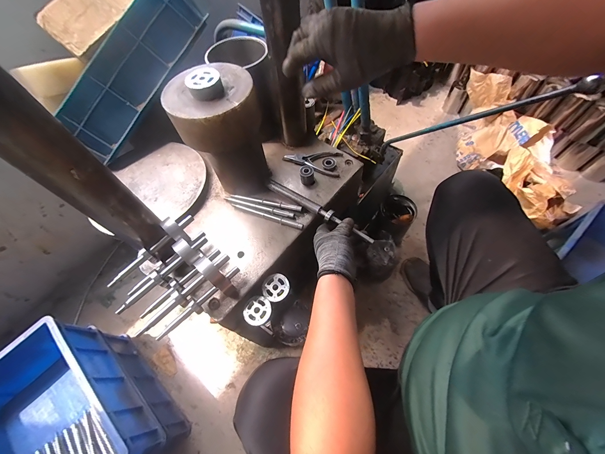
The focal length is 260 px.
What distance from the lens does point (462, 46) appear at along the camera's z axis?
0.991ft

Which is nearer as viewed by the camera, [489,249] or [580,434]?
[580,434]

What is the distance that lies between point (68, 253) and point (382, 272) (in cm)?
111.8

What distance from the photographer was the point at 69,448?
0.58m

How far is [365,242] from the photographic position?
50.3 centimetres

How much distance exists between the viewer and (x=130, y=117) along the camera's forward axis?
0.59m

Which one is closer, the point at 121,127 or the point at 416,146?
the point at 121,127

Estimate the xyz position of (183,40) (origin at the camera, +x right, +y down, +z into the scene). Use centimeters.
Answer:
(-27.3, -42.7, 58.8)

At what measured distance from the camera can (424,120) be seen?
134.1cm

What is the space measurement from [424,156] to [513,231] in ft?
2.70

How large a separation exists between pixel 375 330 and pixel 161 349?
686 millimetres

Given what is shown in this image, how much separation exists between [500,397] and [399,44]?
0.40m

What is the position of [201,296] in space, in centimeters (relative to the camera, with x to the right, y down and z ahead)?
(-18.7, 12.9, 47.6)

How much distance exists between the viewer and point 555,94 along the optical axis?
378 mm

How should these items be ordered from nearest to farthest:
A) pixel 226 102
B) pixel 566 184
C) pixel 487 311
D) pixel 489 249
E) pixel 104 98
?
pixel 487 311
pixel 226 102
pixel 489 249
pixel 104 98
pixel 566 184

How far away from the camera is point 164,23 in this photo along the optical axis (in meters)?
0.56

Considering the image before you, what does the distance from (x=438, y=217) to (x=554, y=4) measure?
1.103 feet

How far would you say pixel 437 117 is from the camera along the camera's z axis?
134.7 centimetres

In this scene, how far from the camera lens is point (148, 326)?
14.51 inches

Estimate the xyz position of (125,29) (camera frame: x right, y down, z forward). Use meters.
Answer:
(-0.364, -0.406, 0.528)

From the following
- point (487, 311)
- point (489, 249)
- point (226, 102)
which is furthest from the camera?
point (489, 249)

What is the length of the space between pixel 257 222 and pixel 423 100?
4.353ft

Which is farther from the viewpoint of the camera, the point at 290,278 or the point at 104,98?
the point at 290,278
